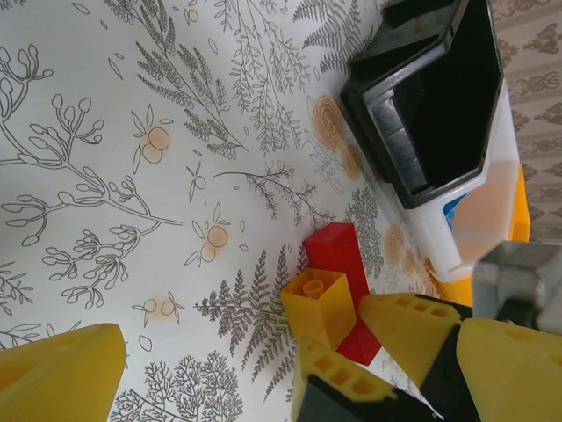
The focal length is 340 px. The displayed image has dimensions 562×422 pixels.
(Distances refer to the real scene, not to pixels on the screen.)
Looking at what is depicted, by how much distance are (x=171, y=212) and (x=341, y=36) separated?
0.201 meters

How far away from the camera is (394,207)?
33.9 cm

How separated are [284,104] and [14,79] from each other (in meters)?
0.142

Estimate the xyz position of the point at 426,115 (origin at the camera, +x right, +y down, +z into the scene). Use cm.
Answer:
(14.9, -10.0, 35.7)

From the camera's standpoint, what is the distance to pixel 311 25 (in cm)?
24.1

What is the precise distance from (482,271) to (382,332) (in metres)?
0.113

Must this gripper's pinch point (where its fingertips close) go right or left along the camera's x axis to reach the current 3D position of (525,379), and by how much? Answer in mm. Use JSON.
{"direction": "right", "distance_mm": 47}

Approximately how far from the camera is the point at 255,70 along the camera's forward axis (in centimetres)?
20.3

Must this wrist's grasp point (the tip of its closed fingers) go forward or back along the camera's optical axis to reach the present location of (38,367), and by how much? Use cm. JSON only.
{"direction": "back", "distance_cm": 2.5}

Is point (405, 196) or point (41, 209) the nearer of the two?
point (41, 209)

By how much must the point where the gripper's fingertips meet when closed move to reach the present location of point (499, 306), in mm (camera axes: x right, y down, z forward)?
(75, 0, 28)

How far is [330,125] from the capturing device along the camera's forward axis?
0.848 feet

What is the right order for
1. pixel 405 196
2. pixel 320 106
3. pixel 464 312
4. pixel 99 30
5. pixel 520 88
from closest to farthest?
pixel 99 30 → pixel 464 312 → pixel 320 106 → pixel 405 196 → pixel 520 88

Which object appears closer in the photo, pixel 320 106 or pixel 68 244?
pixel 68 244

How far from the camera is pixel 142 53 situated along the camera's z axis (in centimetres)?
15.3

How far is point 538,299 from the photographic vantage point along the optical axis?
111 mm

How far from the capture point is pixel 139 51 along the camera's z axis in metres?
0.152

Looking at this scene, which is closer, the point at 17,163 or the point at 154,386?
the point at 17,163

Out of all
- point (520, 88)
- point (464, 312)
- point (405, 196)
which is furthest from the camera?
point (520, 88)

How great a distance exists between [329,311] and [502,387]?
13.2cm

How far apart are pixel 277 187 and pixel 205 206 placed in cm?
5.4

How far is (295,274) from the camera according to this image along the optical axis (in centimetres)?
23.0

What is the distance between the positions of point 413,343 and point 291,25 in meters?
0.218

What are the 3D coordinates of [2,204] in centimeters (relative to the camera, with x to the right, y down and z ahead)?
(-9.7, -0.2, 11.7)

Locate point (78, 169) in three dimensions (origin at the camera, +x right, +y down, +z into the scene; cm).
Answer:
(-8.1, -1.7, 13.4)

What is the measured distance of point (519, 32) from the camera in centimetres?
49.7

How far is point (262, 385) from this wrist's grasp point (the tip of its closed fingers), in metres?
0.135
